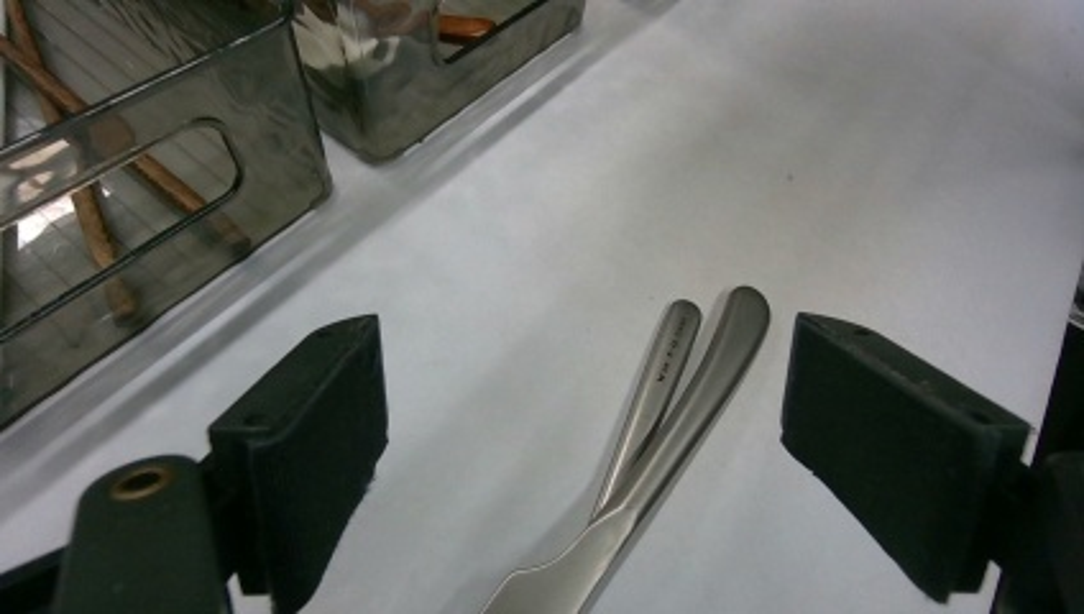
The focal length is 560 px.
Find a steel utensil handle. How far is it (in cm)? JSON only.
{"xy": [747, 313], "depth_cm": 21.4}
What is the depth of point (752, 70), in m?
0.29
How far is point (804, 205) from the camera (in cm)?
25.0
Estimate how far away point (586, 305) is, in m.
0.21
